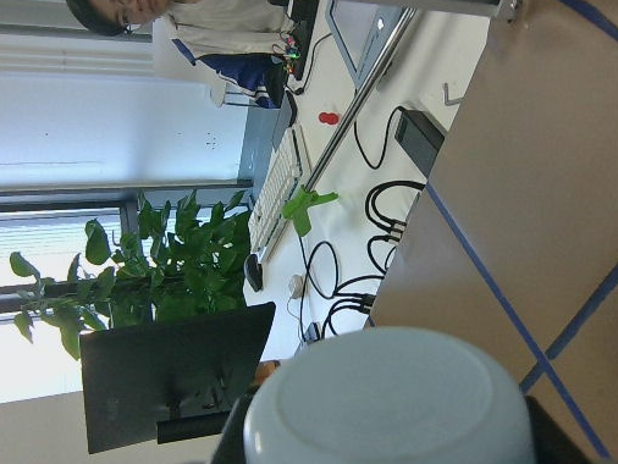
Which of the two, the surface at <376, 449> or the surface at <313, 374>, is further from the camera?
the surface at <313, 374>
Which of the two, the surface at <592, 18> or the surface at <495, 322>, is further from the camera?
the surface at <495, 322>
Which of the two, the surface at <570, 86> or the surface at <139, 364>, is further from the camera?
the surface at <139, 364>
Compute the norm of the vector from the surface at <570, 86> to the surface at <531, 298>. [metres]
approximately 0.185 m
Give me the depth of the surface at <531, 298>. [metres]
approximately 0.494 m
